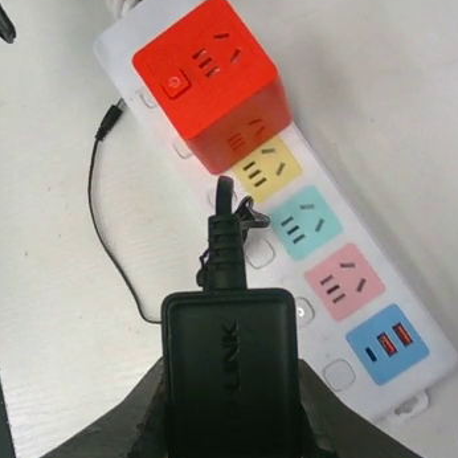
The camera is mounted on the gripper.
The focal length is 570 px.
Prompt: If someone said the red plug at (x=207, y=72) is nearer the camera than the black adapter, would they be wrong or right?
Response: Wrong

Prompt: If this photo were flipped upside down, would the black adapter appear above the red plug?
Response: Yes

